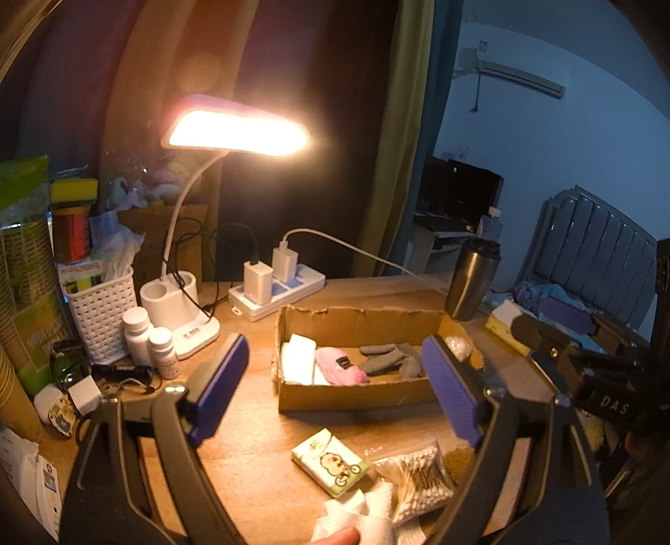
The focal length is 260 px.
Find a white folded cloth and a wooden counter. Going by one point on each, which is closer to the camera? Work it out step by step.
White folded cloth: at (297, 360), depth: about 29.8 cm
Wooden counter: at (251, 461), depth: about 19.2 cm
Comparison: 19.2 < 29.8
Closer to the camera: wooden counter
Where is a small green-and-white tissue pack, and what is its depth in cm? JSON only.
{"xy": [331, 463], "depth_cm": 18.8}
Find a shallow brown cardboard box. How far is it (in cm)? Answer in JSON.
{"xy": [356, 394], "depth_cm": 24.6}
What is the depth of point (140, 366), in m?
0.228
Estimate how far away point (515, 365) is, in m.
0.371
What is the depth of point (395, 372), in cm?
34.0
